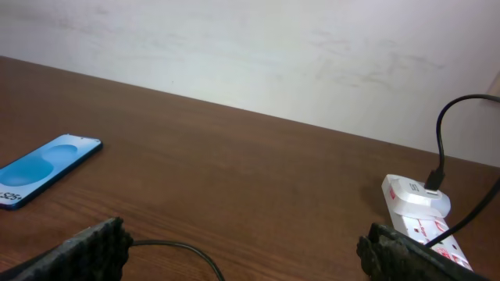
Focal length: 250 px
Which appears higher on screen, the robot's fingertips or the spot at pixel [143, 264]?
the robot's fingertips
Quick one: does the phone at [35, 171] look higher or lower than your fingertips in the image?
higher
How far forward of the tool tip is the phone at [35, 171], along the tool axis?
around 21.5 cm
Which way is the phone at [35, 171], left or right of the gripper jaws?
left
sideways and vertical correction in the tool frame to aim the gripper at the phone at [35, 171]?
28.6 cm to the left, then 10.7 cm down
